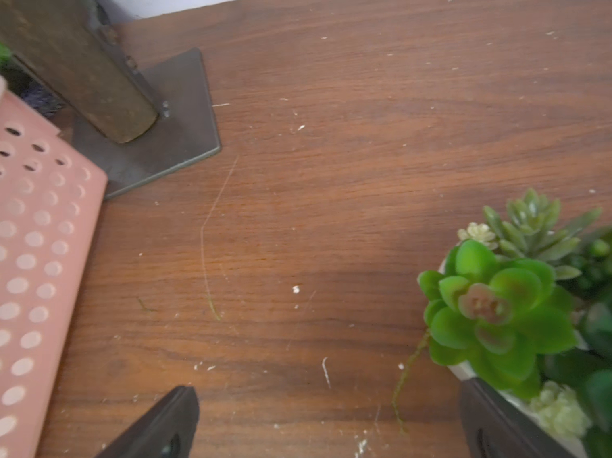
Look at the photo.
Operator: For a narrow frame that holds only half the photo, left or right, which half should go in so the part of the pink basket at (x=12, y=192) is excluded?
Robot: right
Operator: To centre the small potted succulent at (x=561, y=312) in the shot, which way should the camera pan, left or right?
Robot: right
